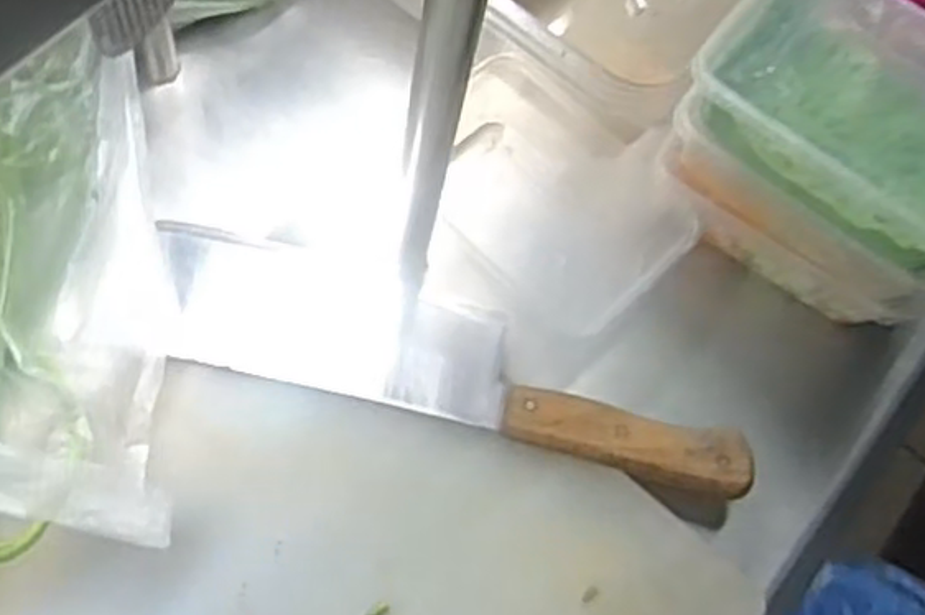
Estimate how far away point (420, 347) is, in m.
0.58
